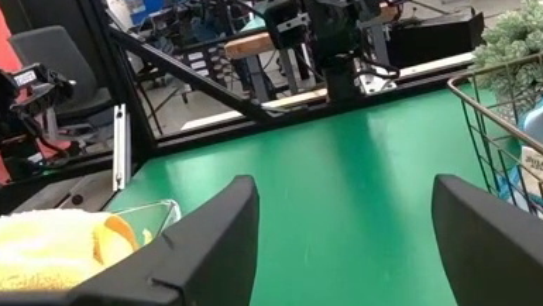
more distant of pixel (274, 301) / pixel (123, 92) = pixel (123, 92)
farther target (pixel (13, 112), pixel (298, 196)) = pixel (13, 112)
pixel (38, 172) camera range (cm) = 90.1
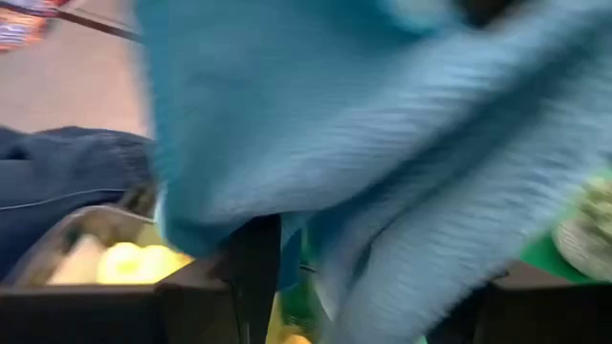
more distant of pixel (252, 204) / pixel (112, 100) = pixel (112, 100)
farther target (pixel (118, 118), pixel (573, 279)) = pixel (118, 118)
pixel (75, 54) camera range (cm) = 161.3
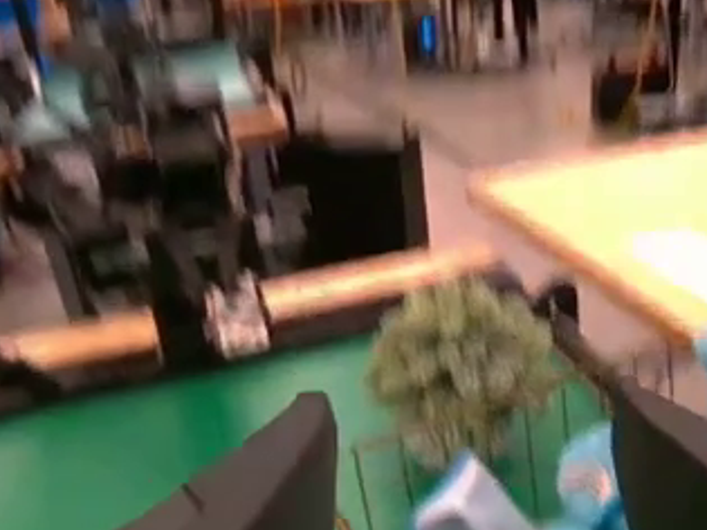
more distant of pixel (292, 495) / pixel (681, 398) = pixel (681, 398)
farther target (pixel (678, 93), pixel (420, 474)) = pixel (678, 93)
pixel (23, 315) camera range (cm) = 268.3
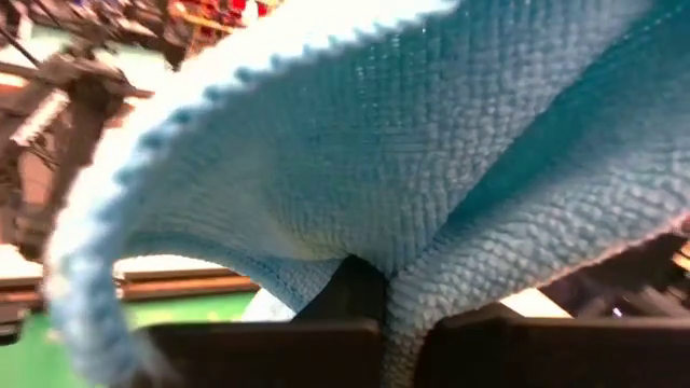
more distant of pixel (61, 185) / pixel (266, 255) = pixel (61, 185)
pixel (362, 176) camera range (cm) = 8.0
